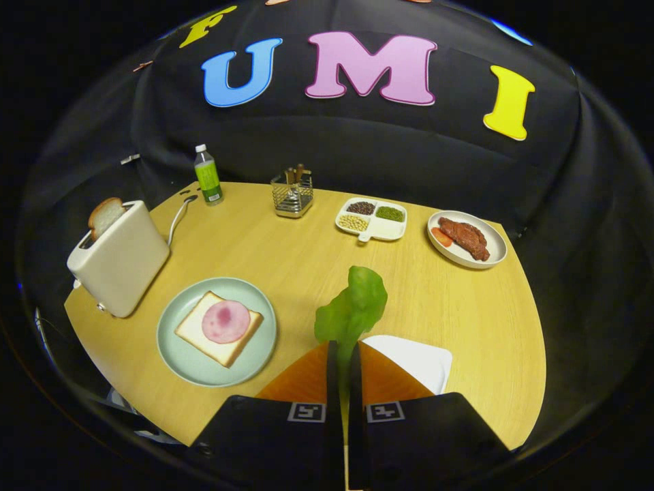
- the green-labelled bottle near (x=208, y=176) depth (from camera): 22 in.
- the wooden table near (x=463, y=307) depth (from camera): 12 in.
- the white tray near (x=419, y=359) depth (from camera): 10 in.
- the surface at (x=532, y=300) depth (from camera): 12 in.
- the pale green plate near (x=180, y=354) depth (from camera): 10 in.
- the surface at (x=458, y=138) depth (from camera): 19 in.
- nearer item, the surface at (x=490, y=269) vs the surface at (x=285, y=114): The surface at (x=490, y=269).
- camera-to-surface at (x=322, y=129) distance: 23 in.
